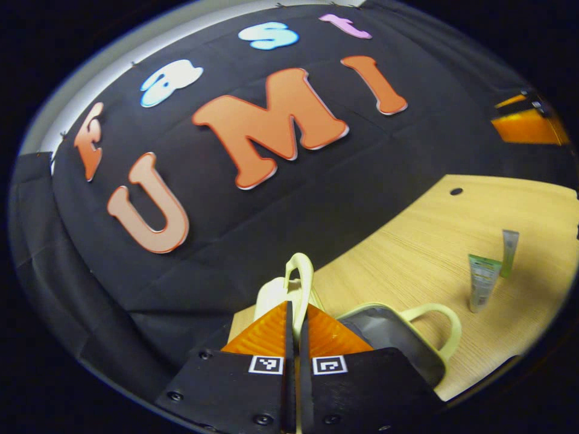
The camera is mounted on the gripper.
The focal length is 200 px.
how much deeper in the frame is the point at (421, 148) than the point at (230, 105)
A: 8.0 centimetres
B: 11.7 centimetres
B: 11.7 centimetres
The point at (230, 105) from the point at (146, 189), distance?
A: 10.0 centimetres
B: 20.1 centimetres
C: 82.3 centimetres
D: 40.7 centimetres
D: 40.7 centimetres
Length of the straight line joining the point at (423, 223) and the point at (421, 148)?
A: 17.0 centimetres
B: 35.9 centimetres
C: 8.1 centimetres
B: 35.9 centimetres
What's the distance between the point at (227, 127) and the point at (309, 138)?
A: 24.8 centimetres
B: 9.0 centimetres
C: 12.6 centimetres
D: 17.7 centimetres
A: 24.8 centimetres
